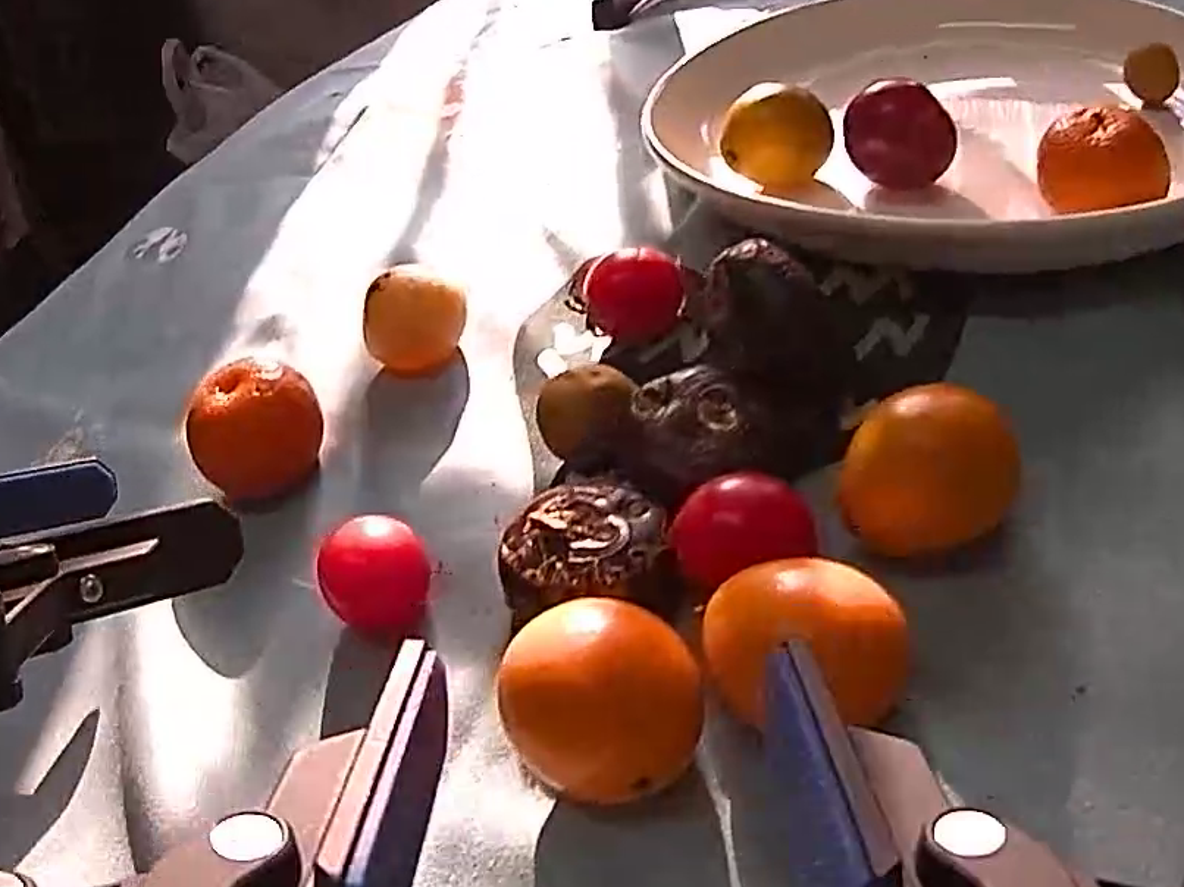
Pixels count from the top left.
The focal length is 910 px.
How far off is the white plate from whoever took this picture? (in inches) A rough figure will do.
15 in

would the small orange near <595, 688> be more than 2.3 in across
nope

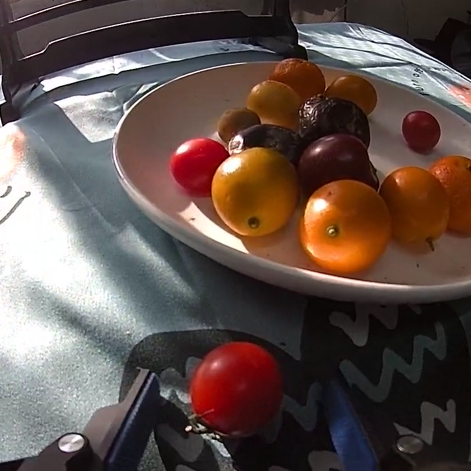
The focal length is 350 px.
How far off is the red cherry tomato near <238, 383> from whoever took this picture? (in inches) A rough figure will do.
4 in

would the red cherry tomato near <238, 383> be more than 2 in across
nope

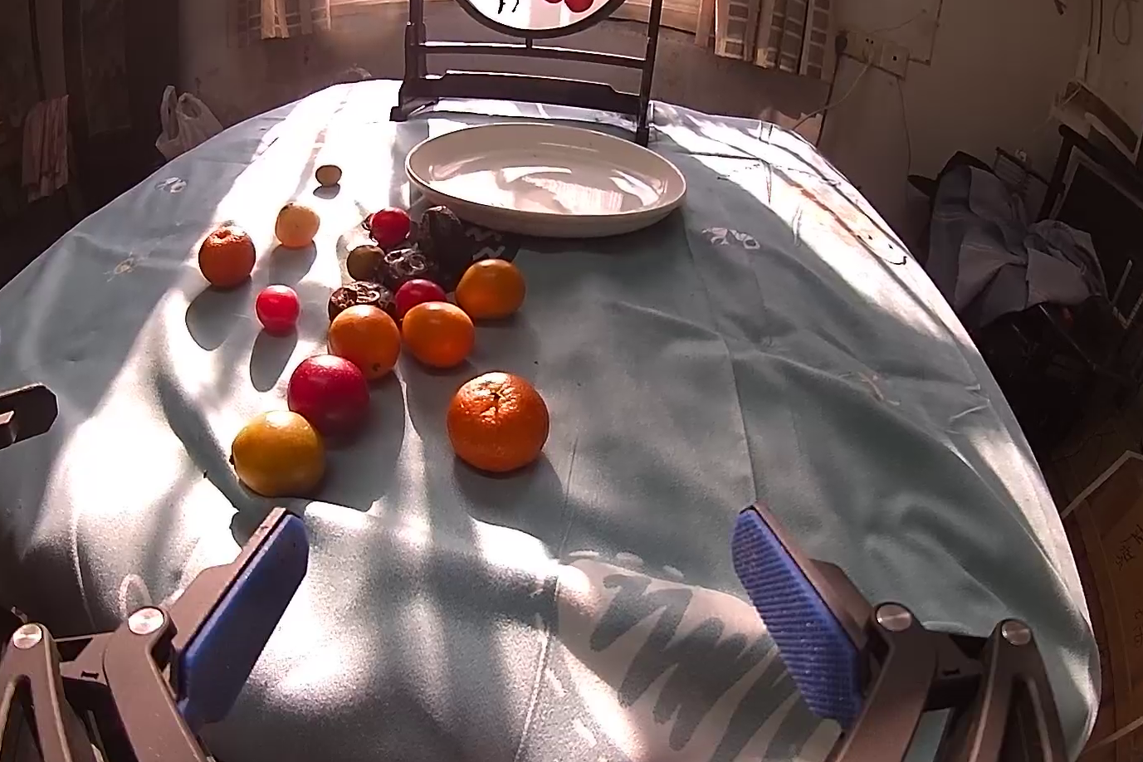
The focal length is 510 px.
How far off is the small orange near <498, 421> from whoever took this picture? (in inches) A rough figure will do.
8 in

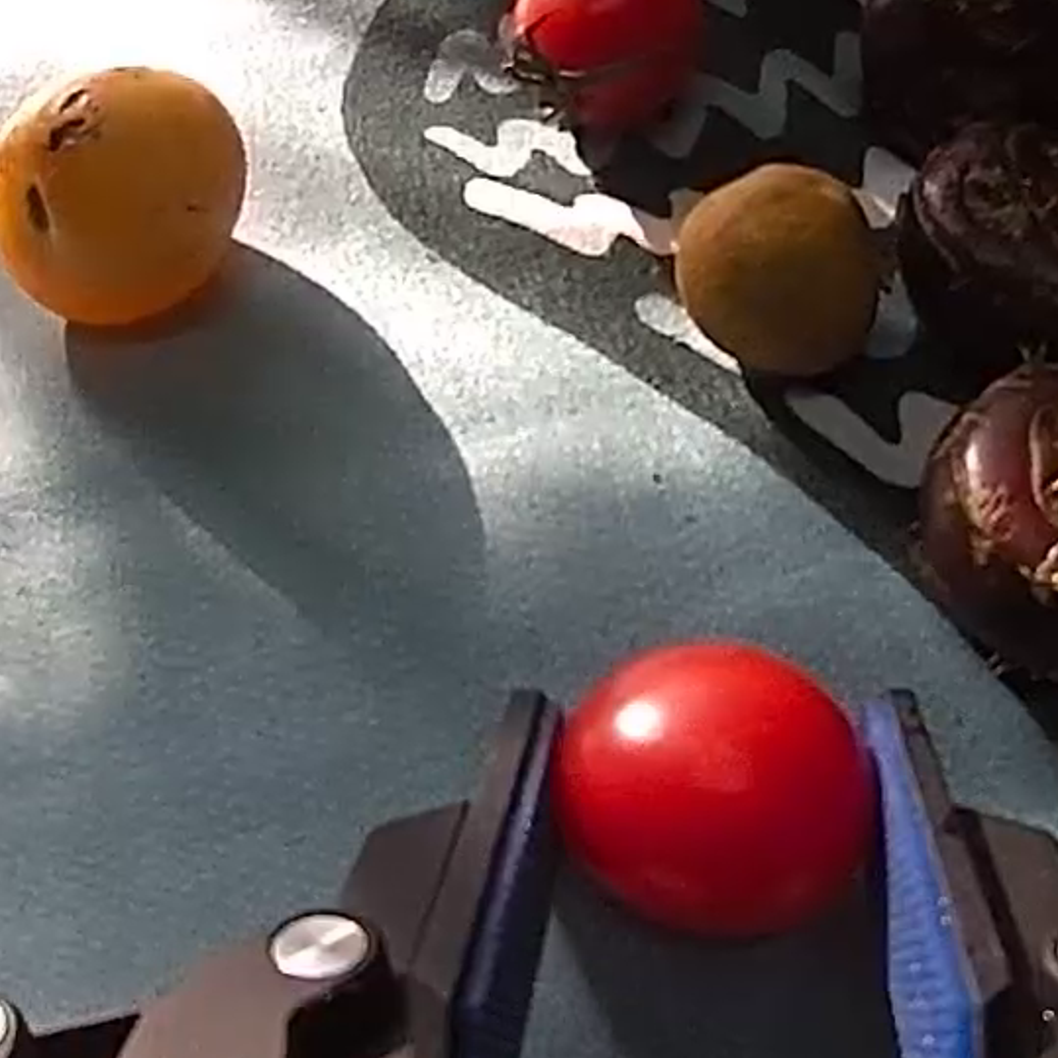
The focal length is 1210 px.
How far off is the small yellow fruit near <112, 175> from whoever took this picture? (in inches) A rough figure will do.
6 in

